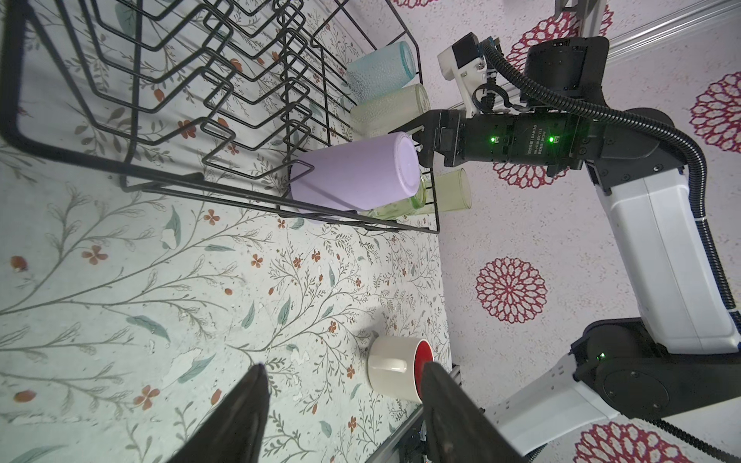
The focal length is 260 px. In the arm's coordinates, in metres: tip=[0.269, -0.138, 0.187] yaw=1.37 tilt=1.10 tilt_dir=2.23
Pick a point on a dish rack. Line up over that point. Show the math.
Dish rack: at (222, 44)
Where the gripper would land: (160, 342)
Gap right in the picture ≈ 0.010 m
Gap up in the picture ≈ 0.284 m
Picture right, in the arm's axes = (cos(yaw), sin(yaw)) = (cos(1.37), sin(1.37)) = (0.199, 0.980)
Picture up, in the arm's axes = (-sin(yaw), cos(yaw)) = (-0.980, 0.199)
Move = gap right × picture right + gap up × picture up = 0.010 × (0.199, 0.980) + 0.284 × (-0.980, 0.199) = (-0.276, 0.066) m
Goal = tip + move = (0.269, -0.138) + (-0.276, 0.066) = (-0.007, -0.072) m
Distance to move = √((-0.276)² + 0.066²) = 0.284 m
Lined up before the move (within 0.02 m)? 0.284 ≥ 0.02, so no
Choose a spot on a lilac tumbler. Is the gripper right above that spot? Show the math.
Lilac tumbler: at (364, 176)
Where the gripper would land: (160, 342)
Gap right in the picture ≈ 0.111 m
Gap up in the picture ≈ 0.139 m
Picture right, in the arm's axes = (cos(yaw), sin(yaw)) = (cos(1.37), sin(1.37)) = (0.199, 0.980)
Picture up, in the arm's axes = (-sin(yaw), cos(yaw)) = (-0.980, 0.199)
Move = gap right × picture right + gap up × picture up = 0.111 × (0.199, 0.980) + 0.139 × (-0.980, 0.199) = (-0.114, 0.136) m
Goal = tip + move = (0.269, -0.138) + (-0.114, 0.136) = (0.155, -0.002) m
Distance to move = √((-0.114)² + 0.136²) = 0.177 m
Lined up (within 0.02 m)? 0.177 ≥ 0.02, so no
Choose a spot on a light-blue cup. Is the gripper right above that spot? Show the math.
Light-blue cup: at (384, 70)
Where the gripper would land: (160, 342)
Gap right in the picture ≈ 0.217 m
Gap up in the picture ≈ 0.363 m
Picture right, in the arm's axes = (cos(yaw), sin(yaw)) = (cos(1.37), sin(1.37)) = (0.199, 0.980)
Picture up, in the arm's axes = (-sin(yaw), cos(yaw)) = (-0.980, 0.199)
Move = gap right × picture right + gap up × picture up = 0.217 × (0.199, 0.980) + 0.363 × (-0.980, 0.199) = (-0.313, 0.285) m
Goal = tip + move = (0.269, -0.138) + (-0.313, 0.285) = (-0.044, 0.147) m
Distance to move = √((-0.313)² + 0.285²) = 0.423 m
Lined up (within 0.02 m)? 0.423 ≥ 0.02, so no
